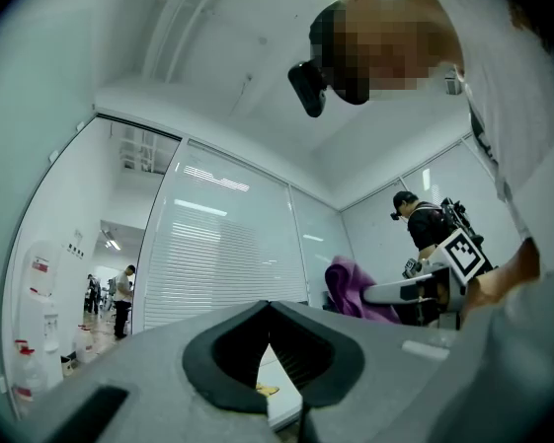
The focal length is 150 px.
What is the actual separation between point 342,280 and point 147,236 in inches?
36.89

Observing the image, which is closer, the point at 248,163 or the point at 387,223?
the point at 248,163

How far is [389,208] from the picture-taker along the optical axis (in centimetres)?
190.0

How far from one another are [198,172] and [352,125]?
113.74 inches

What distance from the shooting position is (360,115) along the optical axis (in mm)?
2350

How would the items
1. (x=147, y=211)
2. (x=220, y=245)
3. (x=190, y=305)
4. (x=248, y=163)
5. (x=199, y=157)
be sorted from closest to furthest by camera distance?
1. (x=190, y=305)
2. (x=220, y=245)
3. (x=199, y=157)
4. (x=248, y=163)
5. (x=147, y=211)

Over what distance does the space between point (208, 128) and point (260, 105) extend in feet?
3.829

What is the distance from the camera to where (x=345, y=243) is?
7.119 feet

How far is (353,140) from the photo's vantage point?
244.2 cm

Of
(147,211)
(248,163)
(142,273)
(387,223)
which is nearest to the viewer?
(142,273)

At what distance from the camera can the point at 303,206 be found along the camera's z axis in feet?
6.053

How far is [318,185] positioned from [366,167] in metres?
0.876

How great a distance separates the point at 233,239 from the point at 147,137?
2.231 meters

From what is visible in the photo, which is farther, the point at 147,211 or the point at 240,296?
the point at 147,211

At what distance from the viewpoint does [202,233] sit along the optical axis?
3.010 ft

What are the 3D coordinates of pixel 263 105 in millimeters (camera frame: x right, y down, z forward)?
(-195, -1842, 2027)

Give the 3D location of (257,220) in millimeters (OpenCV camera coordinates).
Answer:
(-171, -9, 1281)

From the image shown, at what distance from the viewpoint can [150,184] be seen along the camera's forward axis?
230.4 centimetres

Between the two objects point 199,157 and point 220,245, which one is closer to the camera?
point 220,245

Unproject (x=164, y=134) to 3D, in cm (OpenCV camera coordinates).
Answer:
(-97.1, -78.3, 101.4)

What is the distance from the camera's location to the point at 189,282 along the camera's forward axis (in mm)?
728

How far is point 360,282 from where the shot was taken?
186mm

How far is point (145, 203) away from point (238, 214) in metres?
2.263
